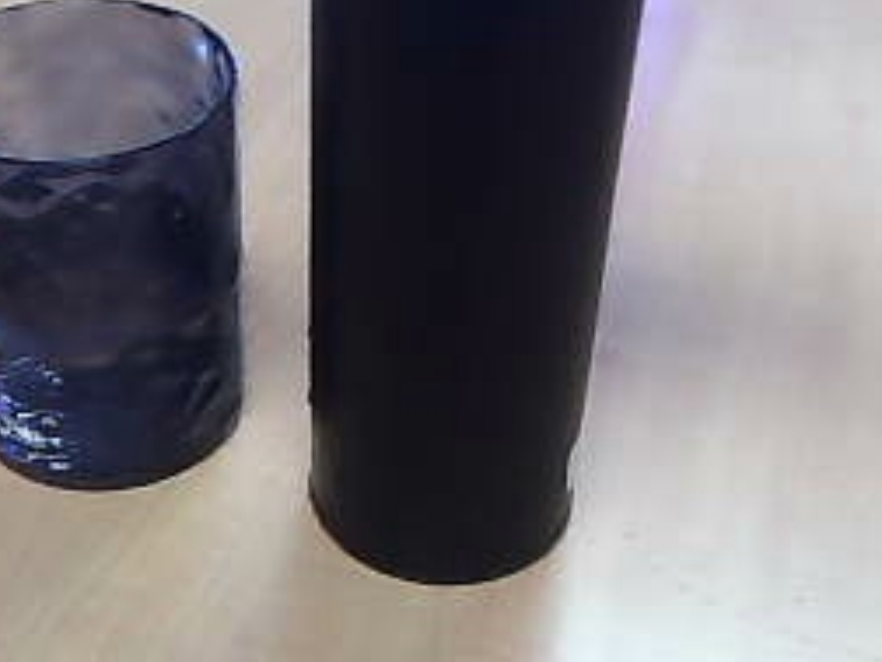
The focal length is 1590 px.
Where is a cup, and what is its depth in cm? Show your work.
Location: (64, 127)
Edge pixels: (20, 9), (30, 475)
Span in pixels = √((30 - 20)² + (475 - 9)²) = 466 px
Physical span ≈ 11.4 cm
Depth = focal length × physical span / span in pixels = 1590 × 11.4 / 466 = 38.9 cm
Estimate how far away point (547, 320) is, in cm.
32.9
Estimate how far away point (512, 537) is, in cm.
36.5
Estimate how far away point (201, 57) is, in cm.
37.7
